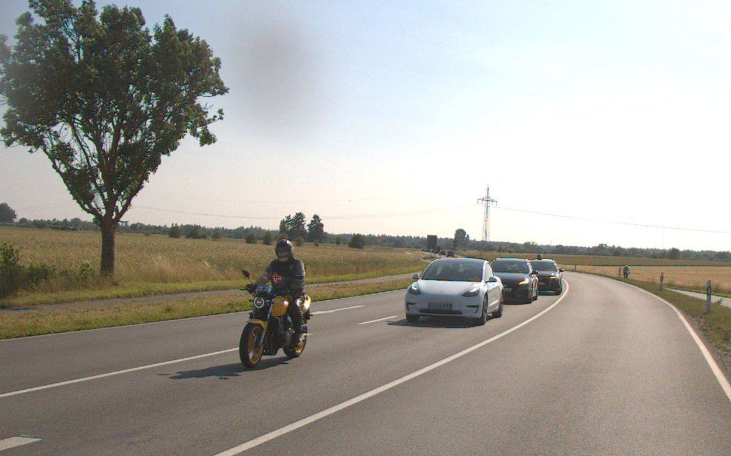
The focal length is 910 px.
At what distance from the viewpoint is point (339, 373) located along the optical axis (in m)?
11.5

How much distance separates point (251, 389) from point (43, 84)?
946 inches

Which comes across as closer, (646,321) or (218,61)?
(646,321)

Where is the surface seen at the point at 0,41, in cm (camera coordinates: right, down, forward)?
(-1221, -595, 3177)

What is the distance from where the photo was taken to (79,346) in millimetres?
14494

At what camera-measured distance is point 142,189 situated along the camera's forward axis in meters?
35.1

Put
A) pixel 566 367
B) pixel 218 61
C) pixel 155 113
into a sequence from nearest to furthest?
pixel 566 367 < pixel 155 113 < pixel 218 61

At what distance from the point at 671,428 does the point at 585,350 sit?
23.0 ft

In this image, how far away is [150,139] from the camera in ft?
109

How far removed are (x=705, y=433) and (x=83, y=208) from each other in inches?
1124

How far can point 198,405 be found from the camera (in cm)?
898

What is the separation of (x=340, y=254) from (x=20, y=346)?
49.6 m

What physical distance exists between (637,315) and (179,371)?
16.8 metres

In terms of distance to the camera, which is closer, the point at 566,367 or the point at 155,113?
the point at 566,367

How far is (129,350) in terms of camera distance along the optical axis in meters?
13.8

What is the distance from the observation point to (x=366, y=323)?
20.1m

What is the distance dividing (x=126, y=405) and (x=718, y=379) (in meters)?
7.55

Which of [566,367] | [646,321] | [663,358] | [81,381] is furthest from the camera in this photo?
[646,321]

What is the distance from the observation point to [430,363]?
1270 centimetres

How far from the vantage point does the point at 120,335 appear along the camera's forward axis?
16.5 meters

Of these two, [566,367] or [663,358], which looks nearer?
[566,367]

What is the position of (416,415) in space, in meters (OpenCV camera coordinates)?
(0.49, 1.70, 8.60)

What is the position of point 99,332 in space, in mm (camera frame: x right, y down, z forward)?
(-4822, 1825, 16983)
